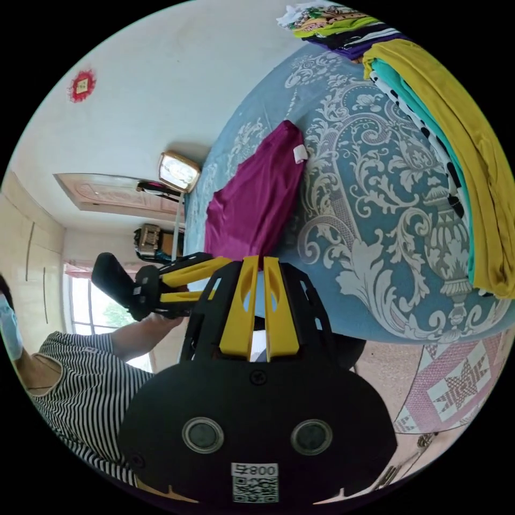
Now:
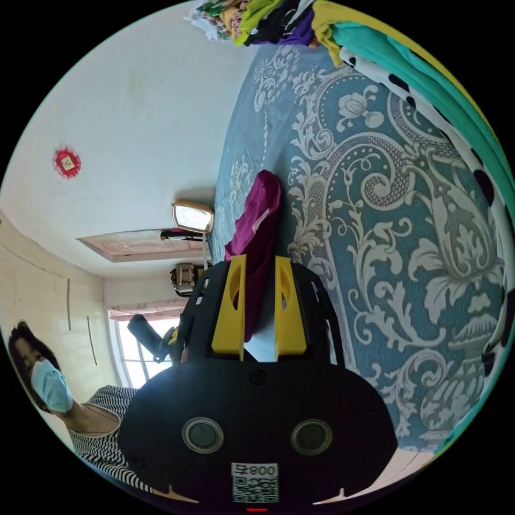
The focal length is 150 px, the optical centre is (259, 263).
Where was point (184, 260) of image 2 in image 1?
[152, 221]
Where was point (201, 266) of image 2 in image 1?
[168, 232]
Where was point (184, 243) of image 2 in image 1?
[157, 201]
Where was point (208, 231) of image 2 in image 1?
[188, 190]
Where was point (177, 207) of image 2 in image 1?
[165, 158]
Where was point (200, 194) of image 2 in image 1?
[193, 150]
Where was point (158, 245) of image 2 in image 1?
[130, 198]
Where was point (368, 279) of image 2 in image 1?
[363, 177]
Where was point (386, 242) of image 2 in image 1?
[374, 158]
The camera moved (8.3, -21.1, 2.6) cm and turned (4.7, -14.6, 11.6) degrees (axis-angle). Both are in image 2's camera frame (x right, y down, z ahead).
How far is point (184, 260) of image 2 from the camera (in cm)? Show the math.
Match in image 1: (152, 221)
Lens distortion: too large to triangulate
Depth by eye ~ 385.6 cm
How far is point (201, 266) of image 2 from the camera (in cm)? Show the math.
Match in image 1: (168, 232)
Lens distortion: too large to triangulate
Depth by eye ~ 420.1 cm
